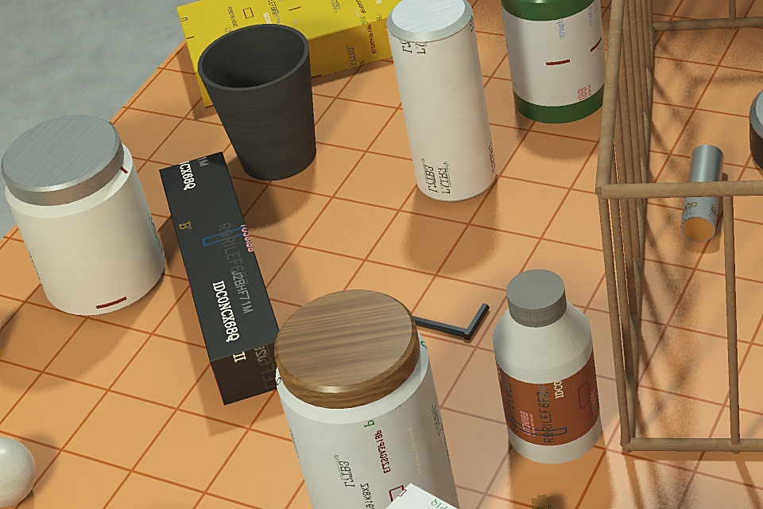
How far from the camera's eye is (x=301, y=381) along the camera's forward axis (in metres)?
0.762

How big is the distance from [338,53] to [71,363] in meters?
0.321

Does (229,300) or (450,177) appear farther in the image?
(450,177)

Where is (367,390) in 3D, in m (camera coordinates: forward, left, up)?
(0.757, 0.006, -0.063)

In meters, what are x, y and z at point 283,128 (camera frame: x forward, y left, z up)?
(1.086, 0.065, 0.083)

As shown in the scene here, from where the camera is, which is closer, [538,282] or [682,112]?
[538,282]

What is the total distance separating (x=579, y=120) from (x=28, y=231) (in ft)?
1.232

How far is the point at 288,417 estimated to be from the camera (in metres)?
0.790

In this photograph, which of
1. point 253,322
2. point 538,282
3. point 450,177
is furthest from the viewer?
point 450,177

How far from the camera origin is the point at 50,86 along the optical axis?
8.163ft

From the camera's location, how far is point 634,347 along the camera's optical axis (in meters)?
0.937

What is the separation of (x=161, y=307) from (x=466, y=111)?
22.9cm

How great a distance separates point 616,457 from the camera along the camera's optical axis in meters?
0.889

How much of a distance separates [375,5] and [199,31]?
0.433 ft

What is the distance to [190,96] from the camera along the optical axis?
47.68 inches

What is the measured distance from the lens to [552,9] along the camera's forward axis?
1055 millimetres

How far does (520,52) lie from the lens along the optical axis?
3.568ft
